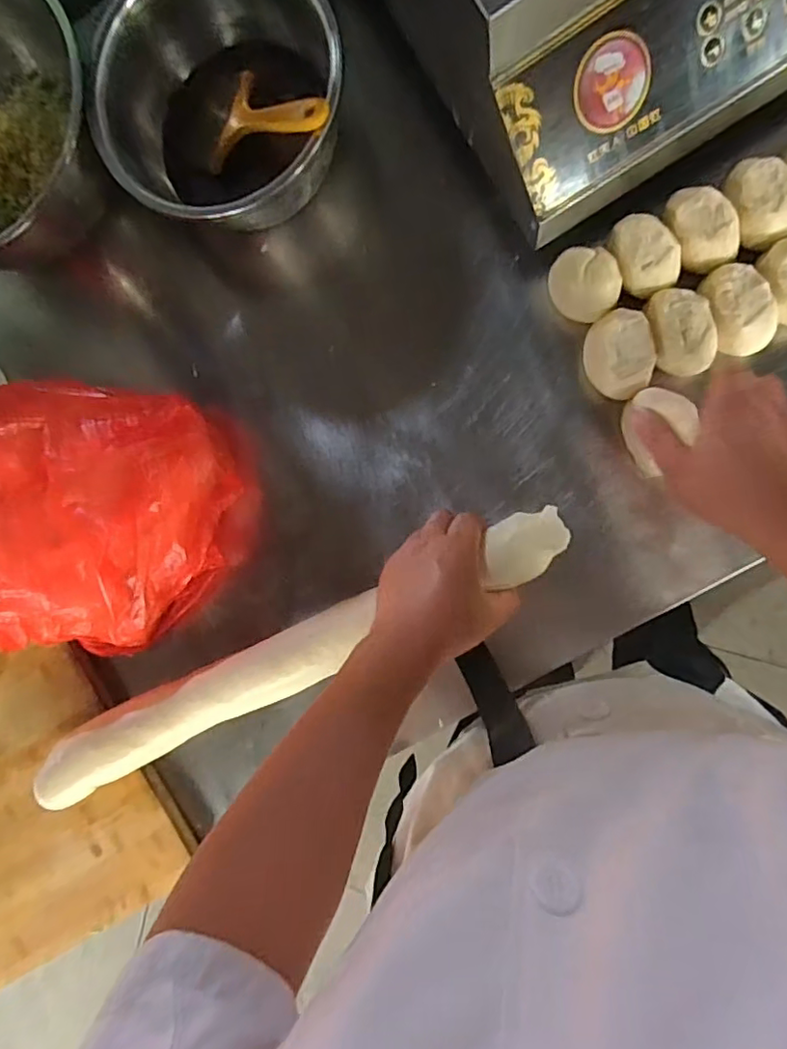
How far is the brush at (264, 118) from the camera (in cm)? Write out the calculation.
Opposite edges: (251, 72), (215, 172)
True span across the view: about 8.9 cm
Span in pixels = sqrt((251 - 215)^2 + (172 - 72)^2) = 106 px
Focal length: about 570 px
Depth = focal length * true span / span in pixels = 570 * 8.9 / 106 = 47.9 cm
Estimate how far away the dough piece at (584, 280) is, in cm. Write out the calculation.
Opposite edges: (584, 246), (584, 324)
True span across the view: about 6.6 cm
Span in pixels = 324 - 246 = 78 px
Depth = focal length * true span / span in pixels = 570 * 6.6 / 78 = 48.2 cm
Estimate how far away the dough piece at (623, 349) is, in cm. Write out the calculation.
Opposite edges: (619, 308), (618, 401)
True span across the view: about 7.9 cm
Span in pixels = sqrt((619 - 618)^2 + (401 - 308)^2) = 93 px
Depth = focal length * true span / span in pixels = 570 * 7.9 / 93 = 48.4 cm
